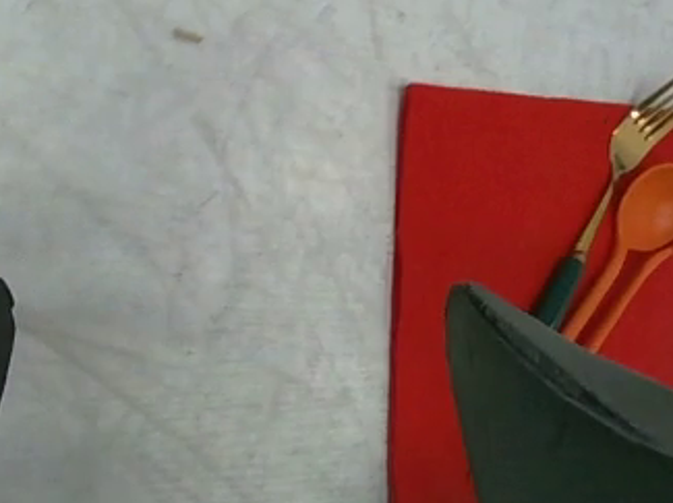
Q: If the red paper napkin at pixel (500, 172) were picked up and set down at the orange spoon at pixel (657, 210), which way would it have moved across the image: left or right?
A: right
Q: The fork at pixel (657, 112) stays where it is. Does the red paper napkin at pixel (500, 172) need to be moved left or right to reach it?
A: right
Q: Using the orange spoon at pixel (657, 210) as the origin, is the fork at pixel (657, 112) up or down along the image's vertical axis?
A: up
